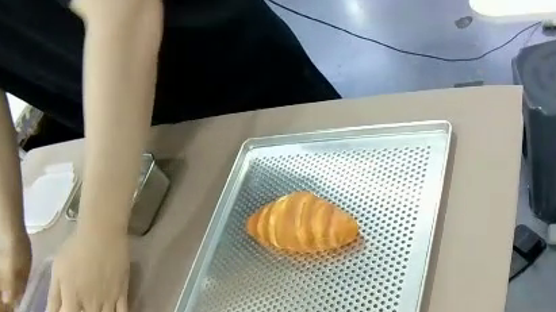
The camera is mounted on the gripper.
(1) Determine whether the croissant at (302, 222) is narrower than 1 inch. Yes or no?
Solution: No
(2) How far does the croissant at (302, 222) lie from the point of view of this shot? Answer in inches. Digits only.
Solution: 20.8
